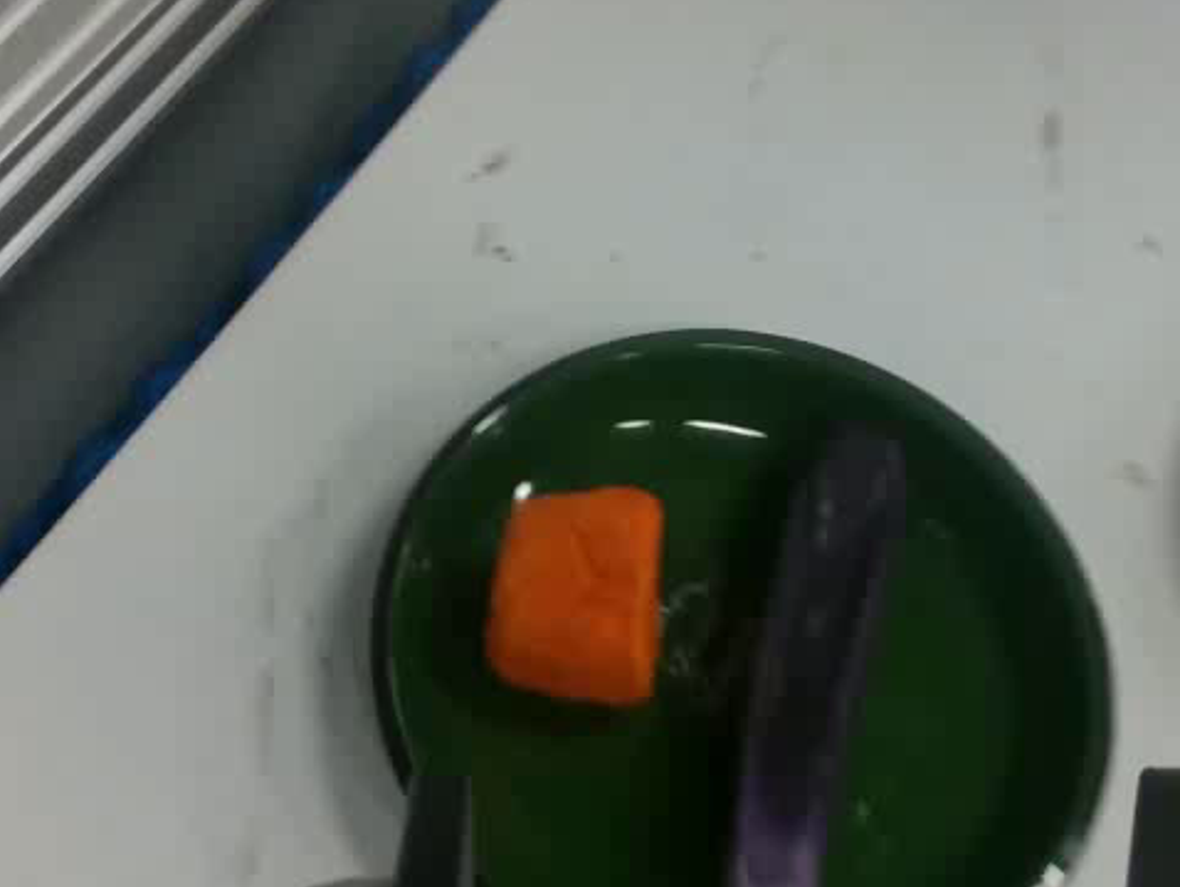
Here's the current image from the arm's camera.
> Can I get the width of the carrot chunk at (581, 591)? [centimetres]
5.0 centimetres
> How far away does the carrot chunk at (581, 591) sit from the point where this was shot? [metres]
0.430 metres
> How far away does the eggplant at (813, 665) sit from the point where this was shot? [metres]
0.439 metres
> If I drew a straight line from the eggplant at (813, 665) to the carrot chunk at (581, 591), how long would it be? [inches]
2.8 inches
